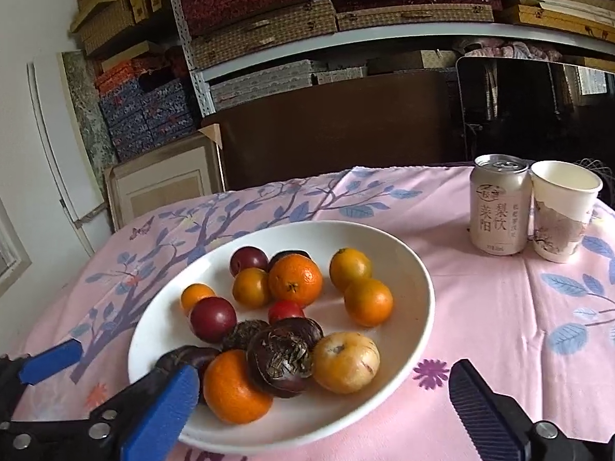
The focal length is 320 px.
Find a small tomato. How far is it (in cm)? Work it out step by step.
Location: (285, 309)
Edge pixels: (268, 312), (302, 307)
Size in pixels = √((302 - 268)² + (312 - 307)²) = 34 px
Actual size ≈ 2.6 cm
Depth = focal length × actual size / size in pixels = 320 × 2.6 / 34 = 24.5 cm
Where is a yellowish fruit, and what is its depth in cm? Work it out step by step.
Location: (346, 362)
Edge pixels: (312, 363), (380, 363)
Size in pixels = 380 - 312 = 68 px
Actual size ≈ 4.0 cm
Depth = focal length × actual size / size in pixels = 320 × 4.0 / 68 = 18.8 cm
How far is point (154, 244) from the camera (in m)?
0.479
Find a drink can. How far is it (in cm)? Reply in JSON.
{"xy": [499, 204], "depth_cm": 25.3}
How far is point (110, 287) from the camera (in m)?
0.397
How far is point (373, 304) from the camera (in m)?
0.225
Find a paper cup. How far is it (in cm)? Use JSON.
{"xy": [562, 210], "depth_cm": 21.7}
